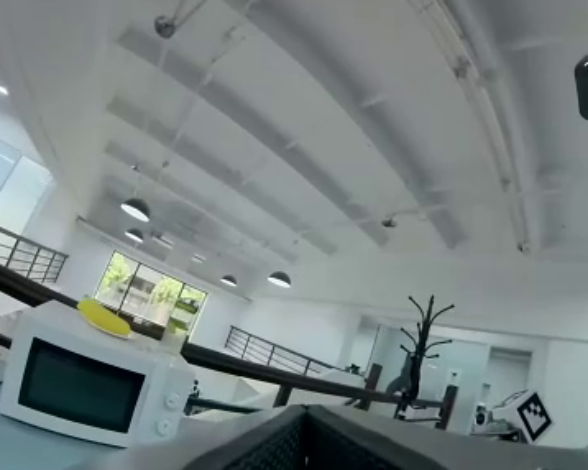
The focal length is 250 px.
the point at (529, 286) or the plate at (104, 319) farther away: The point at (529, 286).
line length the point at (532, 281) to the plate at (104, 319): 456 cm.
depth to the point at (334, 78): 244 cm.
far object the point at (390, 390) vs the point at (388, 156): The point at (388, 156).
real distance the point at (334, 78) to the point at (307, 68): 31 cm.
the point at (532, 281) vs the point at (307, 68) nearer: The point at (307, 68).
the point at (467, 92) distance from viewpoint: 174 cm.
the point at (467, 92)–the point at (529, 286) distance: 291 cm.
